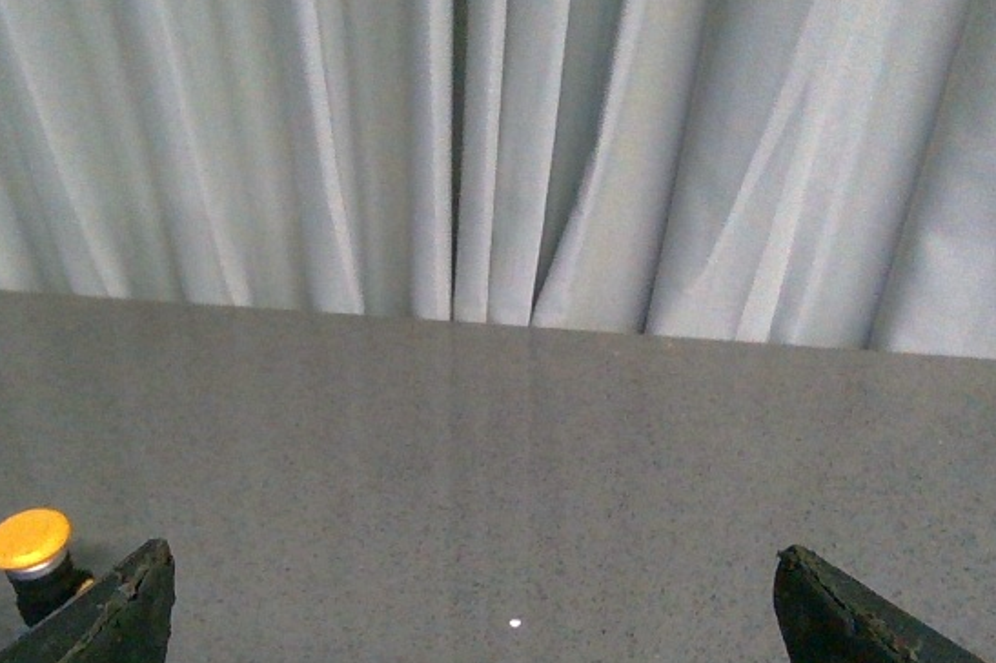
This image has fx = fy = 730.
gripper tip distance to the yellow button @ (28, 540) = 31.2 cm
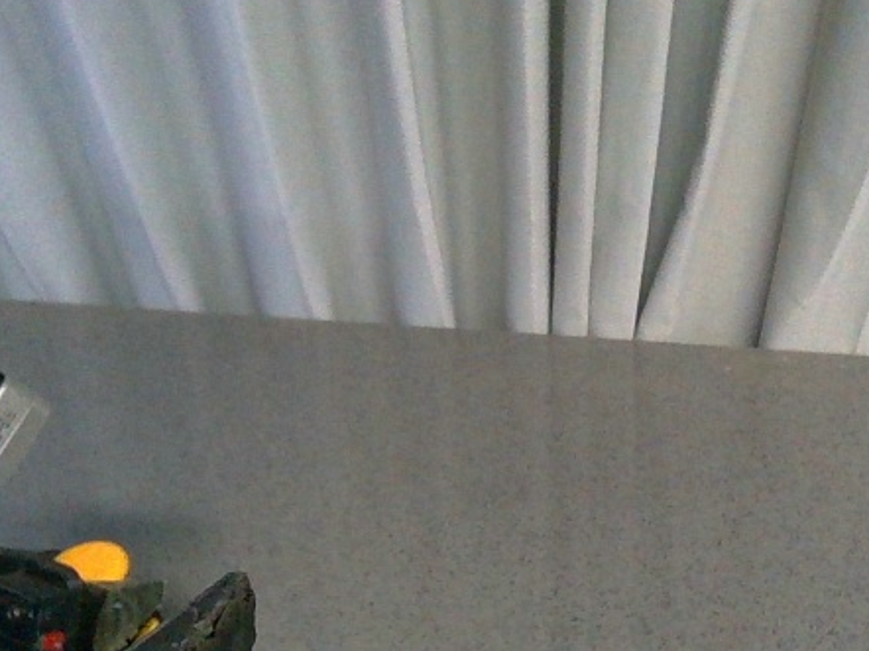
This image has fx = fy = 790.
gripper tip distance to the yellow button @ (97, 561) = 31.7 cm
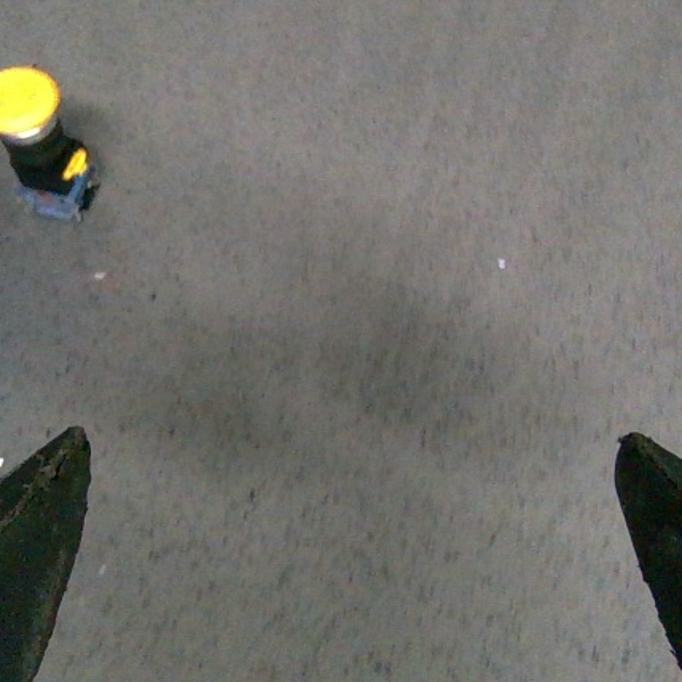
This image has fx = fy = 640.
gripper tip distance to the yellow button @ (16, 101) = 24.8 cm
